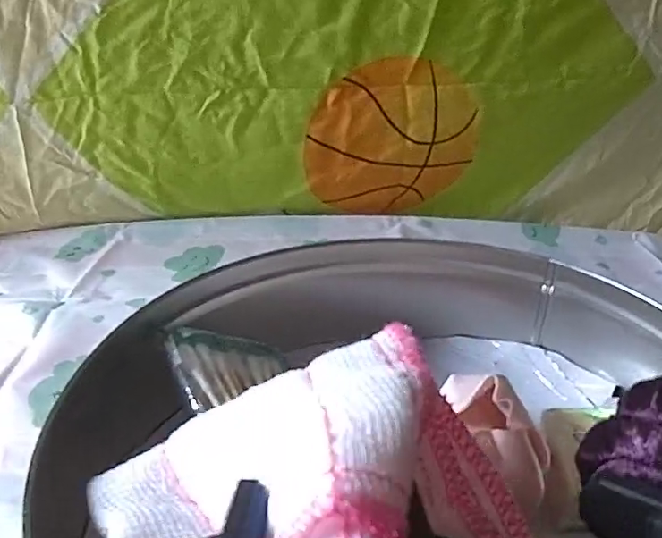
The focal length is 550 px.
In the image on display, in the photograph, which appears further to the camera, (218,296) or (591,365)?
(591,365)

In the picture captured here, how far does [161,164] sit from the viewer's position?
1.457 feet

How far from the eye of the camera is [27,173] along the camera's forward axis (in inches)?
17.14

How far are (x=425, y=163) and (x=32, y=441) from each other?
0.37m

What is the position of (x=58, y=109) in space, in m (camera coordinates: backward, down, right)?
(-0.409, -0.143, -0.226)

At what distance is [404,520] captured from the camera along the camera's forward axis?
0.09 metres

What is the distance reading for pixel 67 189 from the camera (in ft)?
1.48

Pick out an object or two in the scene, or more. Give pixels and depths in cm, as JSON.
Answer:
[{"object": "round metal tin", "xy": [606, 285], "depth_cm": 24.3}]

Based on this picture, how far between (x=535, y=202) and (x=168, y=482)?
17.91 inches

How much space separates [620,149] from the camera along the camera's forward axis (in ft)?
1.53

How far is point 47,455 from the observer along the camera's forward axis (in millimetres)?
134

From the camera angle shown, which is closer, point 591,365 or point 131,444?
point 131,444

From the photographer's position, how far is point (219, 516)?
11.7 centimetres

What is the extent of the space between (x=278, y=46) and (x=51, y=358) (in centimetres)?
27.9

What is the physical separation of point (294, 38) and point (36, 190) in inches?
10.39

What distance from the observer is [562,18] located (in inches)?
15.42

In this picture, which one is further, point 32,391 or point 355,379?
point 32,391

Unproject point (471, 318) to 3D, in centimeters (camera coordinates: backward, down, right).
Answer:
(-28.9, 2.6, 7.6)
